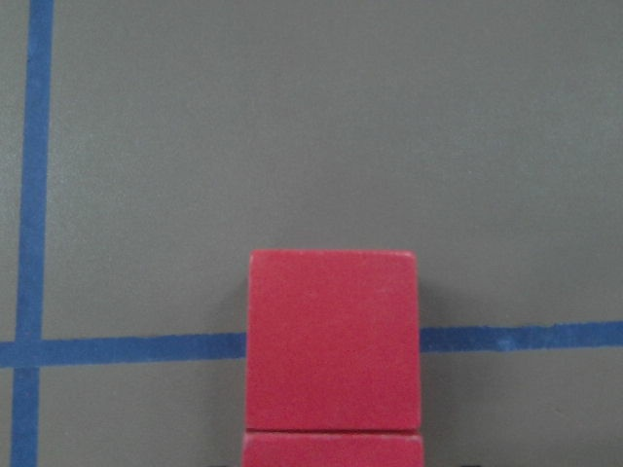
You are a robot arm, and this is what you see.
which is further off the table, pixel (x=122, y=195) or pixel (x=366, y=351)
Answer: Pixel (x=366, y=351)
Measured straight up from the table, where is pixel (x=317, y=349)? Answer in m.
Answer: 0.047 meters
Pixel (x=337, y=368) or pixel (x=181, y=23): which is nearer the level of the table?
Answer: Pixel (x=181, y=23)
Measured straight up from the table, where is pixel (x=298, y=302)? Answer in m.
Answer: 0.046 meters
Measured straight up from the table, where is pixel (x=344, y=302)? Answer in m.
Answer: 0.046 meters
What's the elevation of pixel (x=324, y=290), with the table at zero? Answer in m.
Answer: 0.046 meters
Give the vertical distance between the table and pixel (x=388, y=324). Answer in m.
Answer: 0.047 meters
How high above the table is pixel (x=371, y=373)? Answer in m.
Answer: 0.047 meters
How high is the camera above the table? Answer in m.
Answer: 0.180 meters
